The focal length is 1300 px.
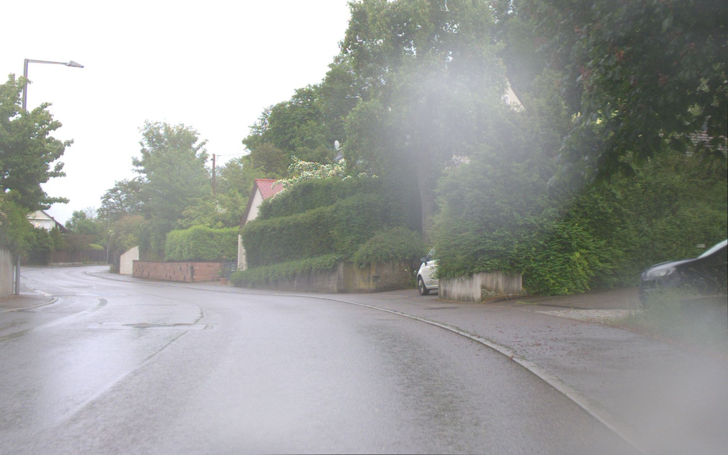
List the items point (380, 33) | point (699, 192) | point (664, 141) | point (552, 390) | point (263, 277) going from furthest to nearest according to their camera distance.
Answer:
point (263, 277), point (380, 33), point (699, 192), point (664, 141), point (552, 390)

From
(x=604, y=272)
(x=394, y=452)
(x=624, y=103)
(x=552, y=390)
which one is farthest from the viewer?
(x=604, y=272)

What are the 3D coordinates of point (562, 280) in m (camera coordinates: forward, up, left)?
(30.29, -1.32, -4.69)

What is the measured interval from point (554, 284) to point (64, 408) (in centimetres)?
2135

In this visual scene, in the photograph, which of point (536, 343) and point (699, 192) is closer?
point (536, 343)

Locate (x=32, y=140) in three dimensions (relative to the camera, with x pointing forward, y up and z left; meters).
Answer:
(37.34, 2.35, 9.46)

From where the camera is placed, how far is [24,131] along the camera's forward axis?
3724 cm

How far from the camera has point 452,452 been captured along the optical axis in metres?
8.19

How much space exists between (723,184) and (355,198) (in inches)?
626

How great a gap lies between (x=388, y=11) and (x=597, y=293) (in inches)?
799

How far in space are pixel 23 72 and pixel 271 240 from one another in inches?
951

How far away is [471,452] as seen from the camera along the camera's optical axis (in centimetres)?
816

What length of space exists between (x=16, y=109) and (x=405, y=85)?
14.3m

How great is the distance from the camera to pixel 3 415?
9.78m

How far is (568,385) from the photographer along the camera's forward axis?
37.8ft

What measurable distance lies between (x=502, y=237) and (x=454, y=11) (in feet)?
66.8

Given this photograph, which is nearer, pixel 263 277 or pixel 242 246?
pixel 263 277

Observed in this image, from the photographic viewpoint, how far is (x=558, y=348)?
15.0m

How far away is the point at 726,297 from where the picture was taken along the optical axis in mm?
16020

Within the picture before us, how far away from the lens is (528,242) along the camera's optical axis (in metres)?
30.0

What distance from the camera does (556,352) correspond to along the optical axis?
1448 cm

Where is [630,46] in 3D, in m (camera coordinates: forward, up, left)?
(14.29, 1.93, -2.96)

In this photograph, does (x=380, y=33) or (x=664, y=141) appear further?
(x=380, y=33)
